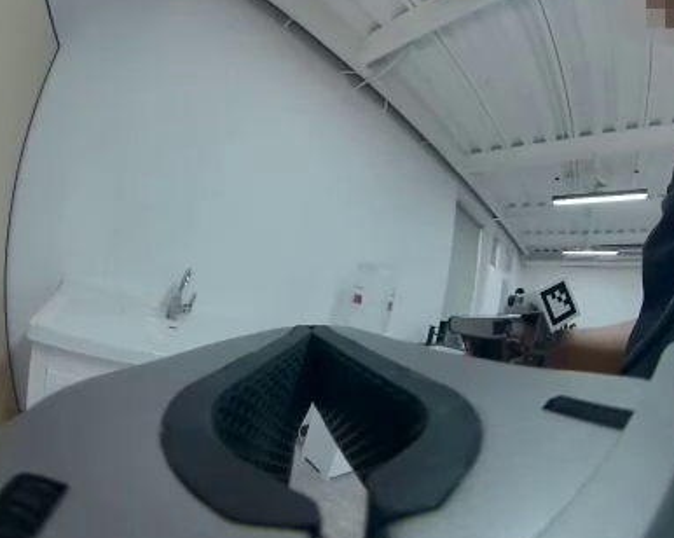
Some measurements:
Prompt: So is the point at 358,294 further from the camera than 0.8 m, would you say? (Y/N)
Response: Y

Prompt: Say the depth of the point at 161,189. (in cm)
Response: 105.5

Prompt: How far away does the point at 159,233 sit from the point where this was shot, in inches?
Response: 42.9

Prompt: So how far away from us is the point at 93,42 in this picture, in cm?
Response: 63.0

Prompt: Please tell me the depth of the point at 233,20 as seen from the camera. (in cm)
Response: 106.8

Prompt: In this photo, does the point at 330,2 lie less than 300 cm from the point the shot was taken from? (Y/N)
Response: Y

